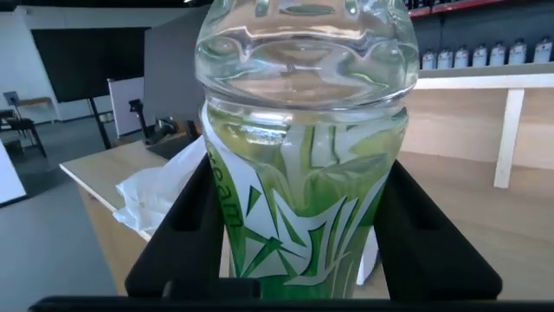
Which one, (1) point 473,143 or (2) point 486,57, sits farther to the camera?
(2) point 486,57

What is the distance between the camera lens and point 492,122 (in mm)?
471

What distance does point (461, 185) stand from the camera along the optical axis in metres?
0.444

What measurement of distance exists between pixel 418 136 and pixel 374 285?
0.368 m

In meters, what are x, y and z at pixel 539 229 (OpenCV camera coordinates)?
(0.309, 0.085, 0.331)

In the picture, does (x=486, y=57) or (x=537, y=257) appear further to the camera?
(x=486, y=57)

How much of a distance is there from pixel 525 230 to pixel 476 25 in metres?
1.883

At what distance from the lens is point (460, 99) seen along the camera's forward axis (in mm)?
490

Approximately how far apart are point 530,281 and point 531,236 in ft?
0.262

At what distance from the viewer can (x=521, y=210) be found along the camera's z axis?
367 mm

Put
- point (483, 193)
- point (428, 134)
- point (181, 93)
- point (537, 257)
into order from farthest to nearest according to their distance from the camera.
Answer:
point (181, 93), point (428, 134), point (483, 193), point (537, 257)

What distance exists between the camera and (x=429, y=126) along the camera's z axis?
545 mm

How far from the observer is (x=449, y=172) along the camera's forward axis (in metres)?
0.488

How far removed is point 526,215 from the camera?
355 millimetres

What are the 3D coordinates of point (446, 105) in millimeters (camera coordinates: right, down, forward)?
(307, -93, 510)

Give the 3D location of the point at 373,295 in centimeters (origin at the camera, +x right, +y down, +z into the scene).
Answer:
(10.0, 14.4, 29.2)

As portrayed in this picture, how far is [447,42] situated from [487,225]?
1.925 m

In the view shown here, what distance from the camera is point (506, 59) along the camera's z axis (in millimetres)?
1566

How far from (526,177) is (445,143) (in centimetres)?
13.4

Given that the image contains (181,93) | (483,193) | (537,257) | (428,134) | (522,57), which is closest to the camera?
(537,257)

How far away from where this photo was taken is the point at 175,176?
0.569m

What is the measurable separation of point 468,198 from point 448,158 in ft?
0.491

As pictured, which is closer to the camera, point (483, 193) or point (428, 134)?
point (483, 193)
